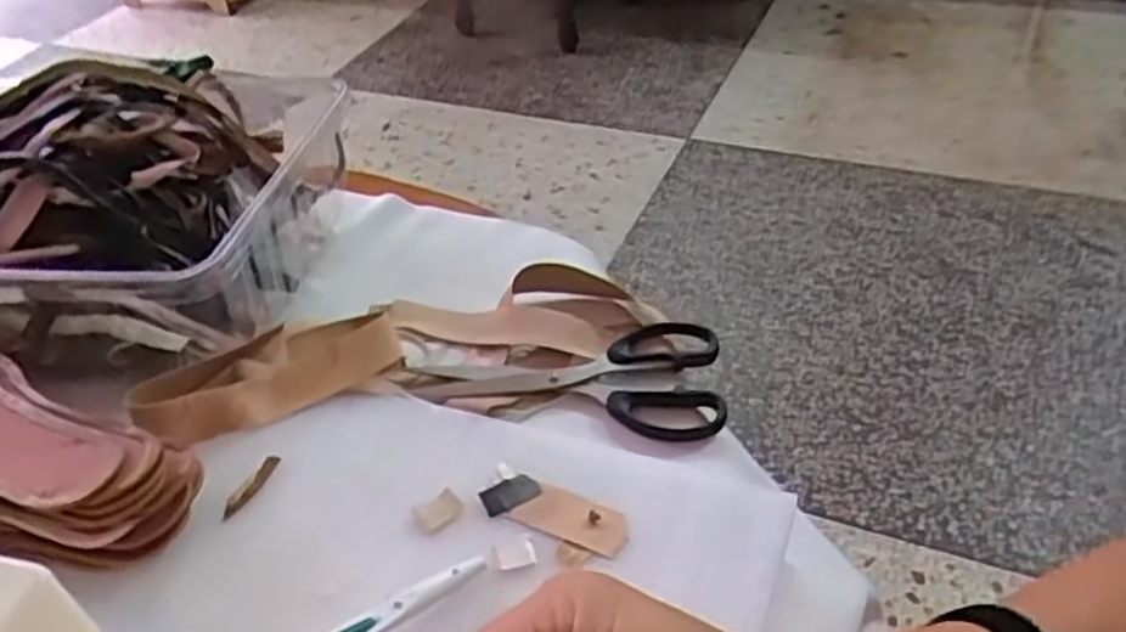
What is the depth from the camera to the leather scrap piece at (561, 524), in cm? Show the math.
Opposite edges: (522, 504), (625, 545)
Physical size across the line of sight: about 5.9 cm
Size in pixels = sqrt((625 - 522)^2 + (545 - 504)^2) = 111 px
Focal length: about 890 px
Depth = focal length * physical size / size in pixels = 890 * 5.9 / 111 = 47.3 cm
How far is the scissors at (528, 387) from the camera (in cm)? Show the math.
Opposite edges: (412, 393), (716, 393)
Physical size across the line of sight: about 19.5 cm
Size in pixels = 716 - 412 = 304 px
Depth = focal length * physical size / size in pixels = 890 * 19.5 / 304 = 57.1 cm
